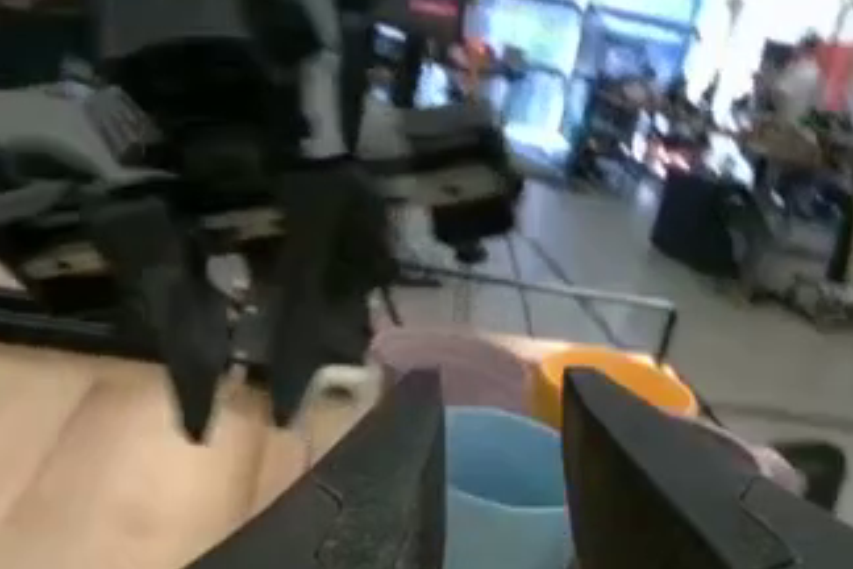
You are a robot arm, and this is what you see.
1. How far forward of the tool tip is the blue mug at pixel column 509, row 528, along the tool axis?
7.2 inches
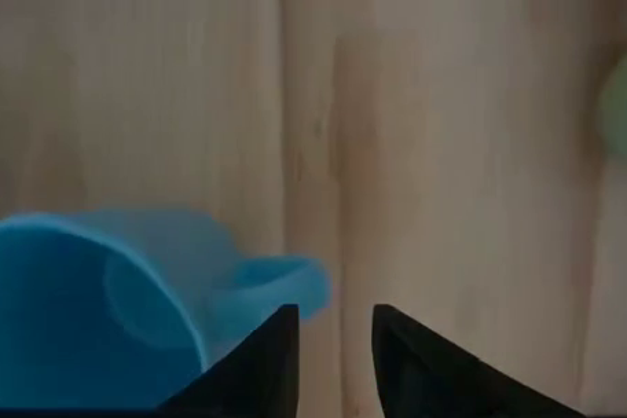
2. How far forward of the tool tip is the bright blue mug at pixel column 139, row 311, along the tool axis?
3.5 inches
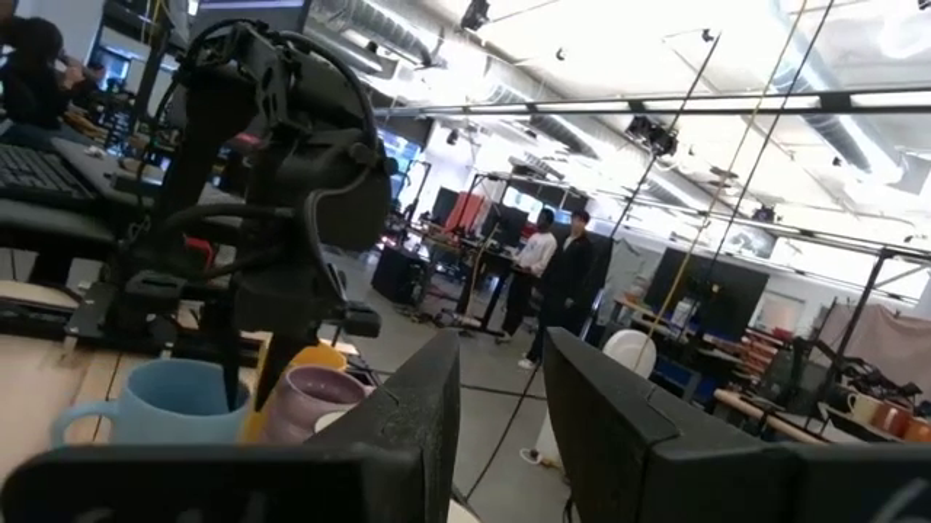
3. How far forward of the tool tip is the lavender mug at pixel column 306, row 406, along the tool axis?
9.0 inches
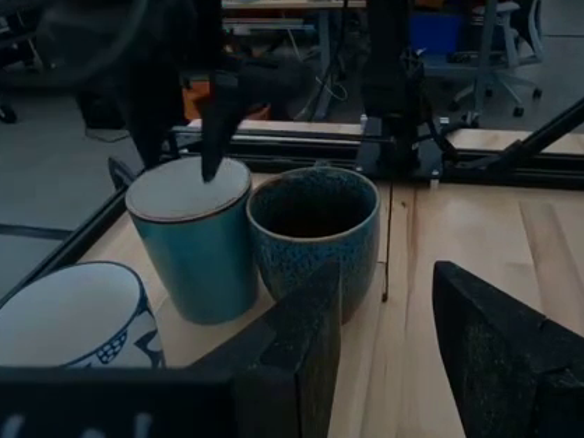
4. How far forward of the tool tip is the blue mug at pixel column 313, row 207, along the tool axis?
10.2 inches
